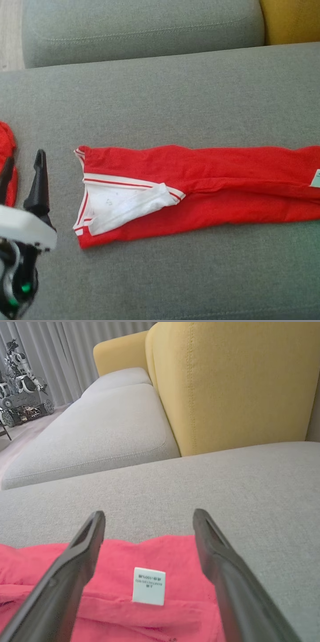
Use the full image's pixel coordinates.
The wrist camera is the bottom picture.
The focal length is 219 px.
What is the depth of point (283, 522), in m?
0.255
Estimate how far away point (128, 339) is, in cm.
238.0
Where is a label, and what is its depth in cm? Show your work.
Position in the image: (148, 586)
Endpoints: (133, 585), (165, 587)
Size in pixels = sqrt((165 - 133)**2 + (587 - 585)**2) = 32 px
Physical size ~ 2.6 cm
Distance = focal length * physical size / size in pixels = 219 * 2.6 / 32 = 17.8 cm
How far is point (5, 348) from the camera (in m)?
3.089
